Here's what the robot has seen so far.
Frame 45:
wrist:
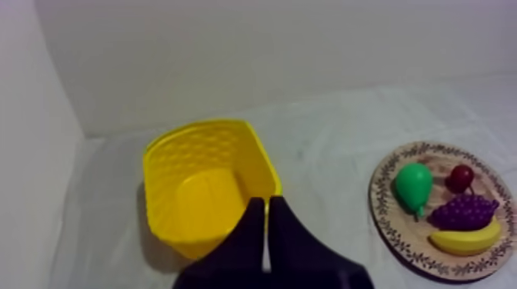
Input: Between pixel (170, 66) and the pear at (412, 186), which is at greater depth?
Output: pixel (170, 66)
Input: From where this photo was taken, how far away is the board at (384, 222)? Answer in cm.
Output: 45.8
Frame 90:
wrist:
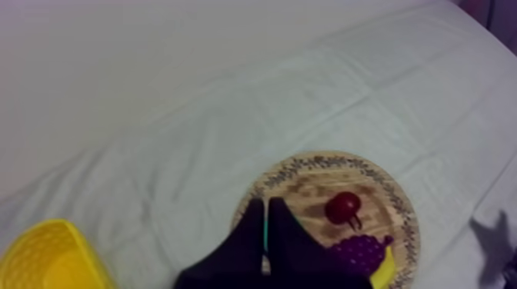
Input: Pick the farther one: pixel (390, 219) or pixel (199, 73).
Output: pixel (199, 73)
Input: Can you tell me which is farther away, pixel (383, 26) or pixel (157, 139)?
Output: pixel (383, 26)
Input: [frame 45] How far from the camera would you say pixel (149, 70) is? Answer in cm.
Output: 62.8
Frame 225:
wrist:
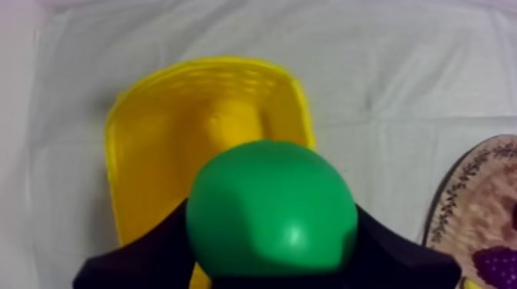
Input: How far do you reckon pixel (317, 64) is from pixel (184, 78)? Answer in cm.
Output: 17.5
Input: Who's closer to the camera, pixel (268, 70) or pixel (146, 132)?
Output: pixel (268, 70)
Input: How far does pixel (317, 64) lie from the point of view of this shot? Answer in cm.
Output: 37.1
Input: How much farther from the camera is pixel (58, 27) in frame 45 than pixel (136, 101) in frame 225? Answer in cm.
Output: 23.0
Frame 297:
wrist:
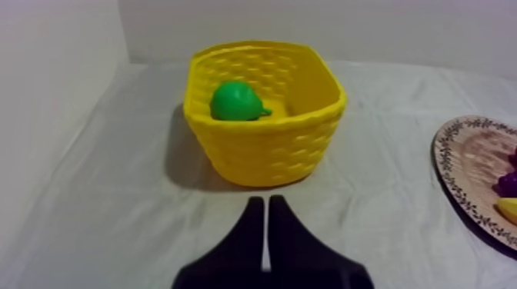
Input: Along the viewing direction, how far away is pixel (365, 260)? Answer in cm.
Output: 28.9
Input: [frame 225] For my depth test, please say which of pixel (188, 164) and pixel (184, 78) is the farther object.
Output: pixel (188, 164)
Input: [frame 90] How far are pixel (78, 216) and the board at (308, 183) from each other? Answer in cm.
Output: 43.0
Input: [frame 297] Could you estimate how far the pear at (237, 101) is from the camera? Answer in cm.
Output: 41.4
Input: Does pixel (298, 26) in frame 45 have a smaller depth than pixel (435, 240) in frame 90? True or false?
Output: false
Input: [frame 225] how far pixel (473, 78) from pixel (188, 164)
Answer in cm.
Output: 43.2
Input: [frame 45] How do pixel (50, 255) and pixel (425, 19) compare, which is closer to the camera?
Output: pixel (50, 255)
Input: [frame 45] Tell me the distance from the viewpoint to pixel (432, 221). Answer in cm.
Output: 45.4
